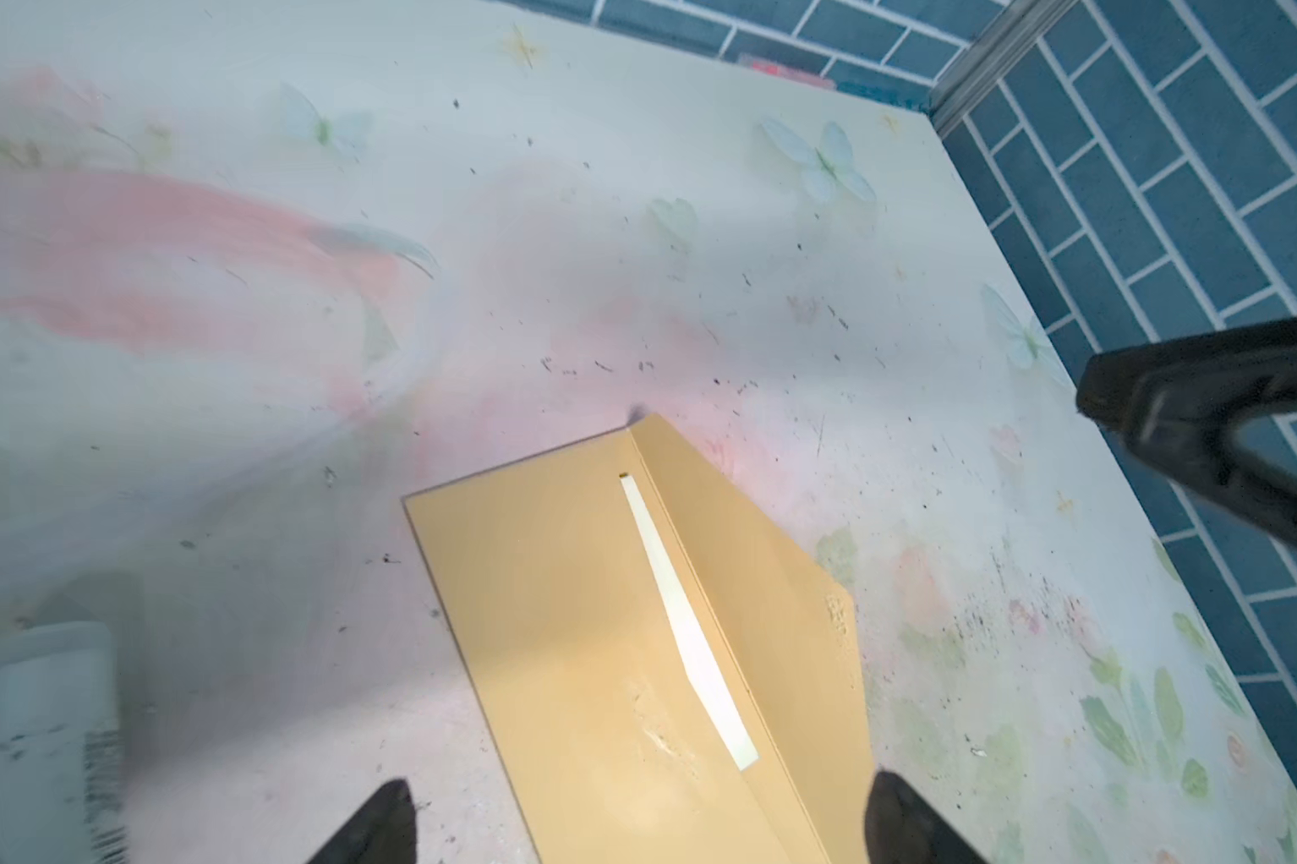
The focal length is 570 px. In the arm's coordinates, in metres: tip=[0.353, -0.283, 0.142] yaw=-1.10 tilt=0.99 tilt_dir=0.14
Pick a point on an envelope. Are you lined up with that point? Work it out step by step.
Envelope: at (593, 664)
Where the gripper would land if it went straight down: (463, 786)
Offset right in the image ≈ 0.048 m
Offset up in the image ≈ 0.041 m
Image right, in the arm's axes = (cos(yaw), sin(yaw)) = (cos(-1.10), sin(-1.10)) = (0.454, -0.891)
Image up, in the arm's axes = (-sin(yaw), cos(yaw)) = (0.891, 0.454)
Move = offset right × image right + offset up × image up = 0.048 × (0.454, -0.891) + 0.041 × (0.891, 0.454) = (0.058, -0.024) m
New position = tip + move = (0.353, -0.283) + (0.058, -0.024) = (0.411, -0.307) m
Distance to move = √(0.058² + (-0.024)²) = 0.063 m
Lined up (within 0.02 m)? 0.063 ≥ 0.02, so no
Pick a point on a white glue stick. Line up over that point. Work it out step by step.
White glue stick: at (52, 761)
Where the gripper would land if it went straight down: (463, 786)
Offset right in the image ≈ -0.107 m
Offset up in the image ≈ 0.007 m
Image right, in the arm's axes = (cos(yaw), sin(yaw)) = (cos(-1.10), sin(-1.10)) = (0.454, -0.891)
Image up, in the arm's axes = (-sin(yaw), cos(yaw)) = (0.891, 0.454)
Move = offset right × image right + offset up × image up = -0.107 × (0.454, -0.891) + 0.007 × (0.891, 0.454) = (-0.042, 0.099) m
New position = tip + move = (0.353, -0.283) + (-0.042, 0.099) = (0.311, -0.184) m
Distance to move = √((-0.042)² + 0.099²) = 0.108 m
Lined up to begin with (within 0.02 m)? 0.108 ≥ 0.02, so no
